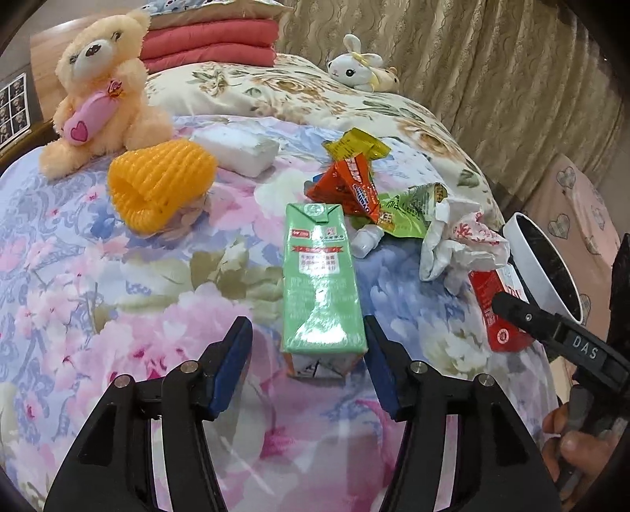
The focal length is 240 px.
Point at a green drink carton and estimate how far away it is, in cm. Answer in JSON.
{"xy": [321, 282], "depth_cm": 10.5}
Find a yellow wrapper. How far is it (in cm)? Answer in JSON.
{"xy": [354, 146], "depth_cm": 23.0}
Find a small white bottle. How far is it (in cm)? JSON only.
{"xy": [366, 240], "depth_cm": 17.4}
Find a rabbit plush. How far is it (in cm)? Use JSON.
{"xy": [356, 69], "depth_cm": 58.0}
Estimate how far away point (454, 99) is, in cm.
102.0
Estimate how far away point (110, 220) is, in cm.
15.5
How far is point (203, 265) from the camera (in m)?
0.146
